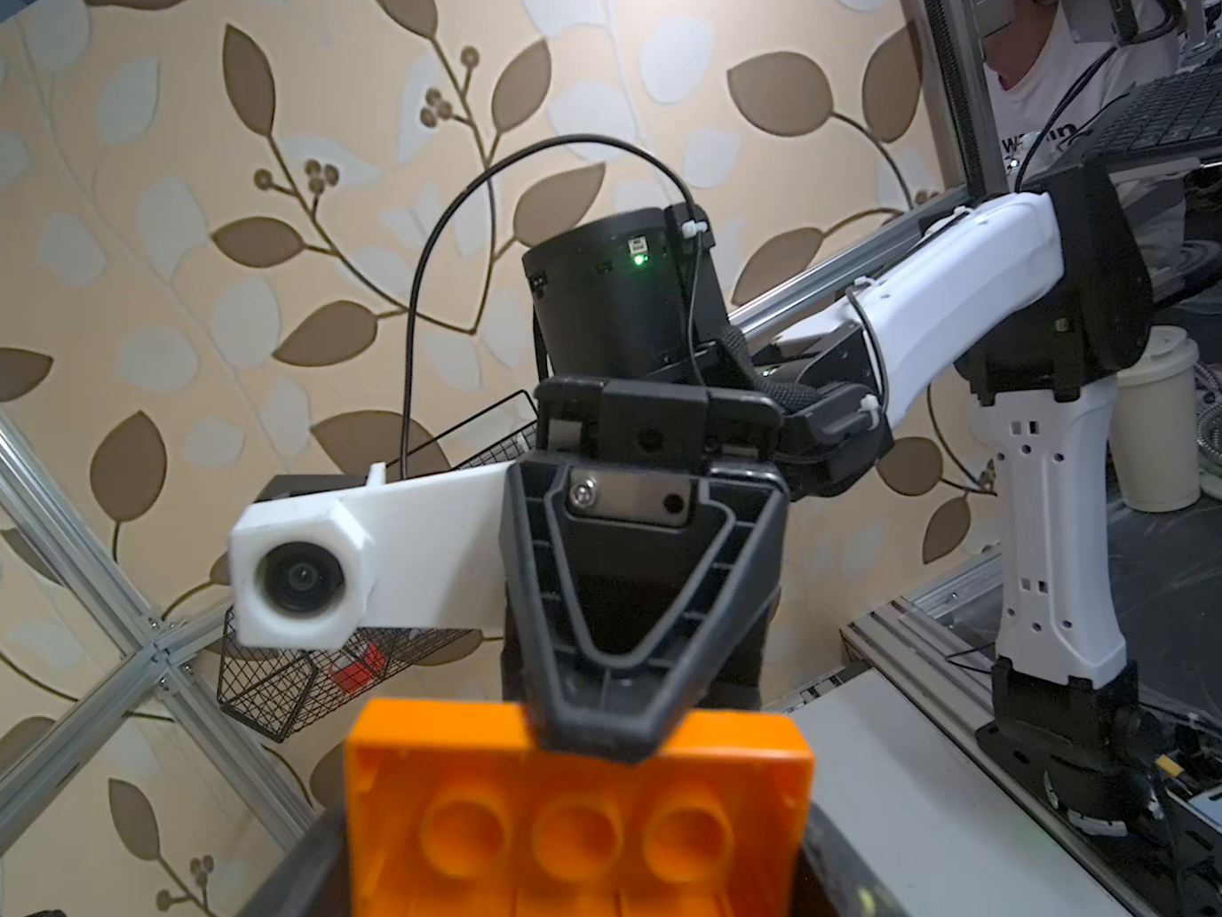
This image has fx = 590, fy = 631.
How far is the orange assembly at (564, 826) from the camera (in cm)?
8.2
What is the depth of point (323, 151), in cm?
57.8
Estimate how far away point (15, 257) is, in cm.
56.5
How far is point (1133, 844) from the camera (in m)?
0.43
